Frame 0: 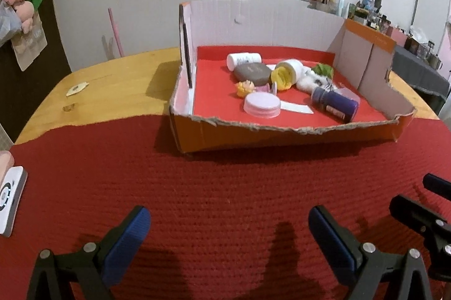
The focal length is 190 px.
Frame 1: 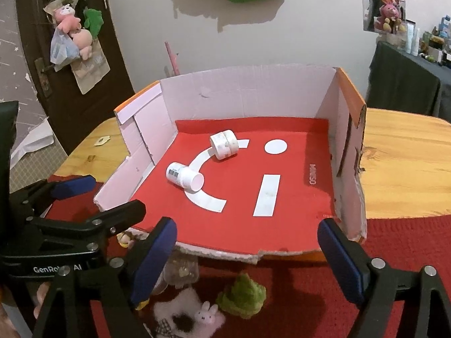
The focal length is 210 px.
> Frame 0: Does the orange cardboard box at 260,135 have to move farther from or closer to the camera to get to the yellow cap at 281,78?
farther
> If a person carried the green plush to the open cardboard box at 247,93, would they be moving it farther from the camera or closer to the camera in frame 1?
farther
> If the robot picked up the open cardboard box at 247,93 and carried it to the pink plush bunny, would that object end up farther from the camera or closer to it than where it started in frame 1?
closer
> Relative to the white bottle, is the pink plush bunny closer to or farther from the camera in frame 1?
closer
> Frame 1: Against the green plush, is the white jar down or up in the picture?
up
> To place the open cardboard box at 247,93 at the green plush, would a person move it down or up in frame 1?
down
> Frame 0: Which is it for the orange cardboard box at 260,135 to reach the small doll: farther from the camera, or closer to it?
farther
